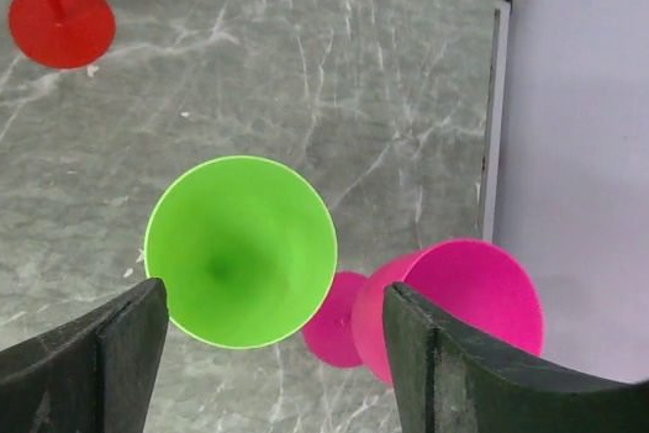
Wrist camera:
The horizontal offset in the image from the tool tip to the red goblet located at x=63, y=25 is 17.1 cm to the left.
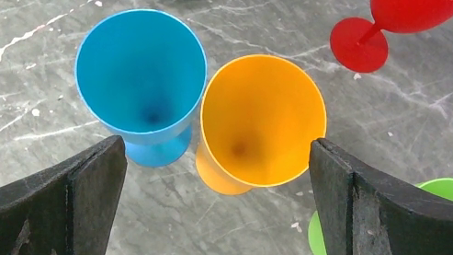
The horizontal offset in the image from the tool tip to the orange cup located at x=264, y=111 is 3.0 cm to the right.
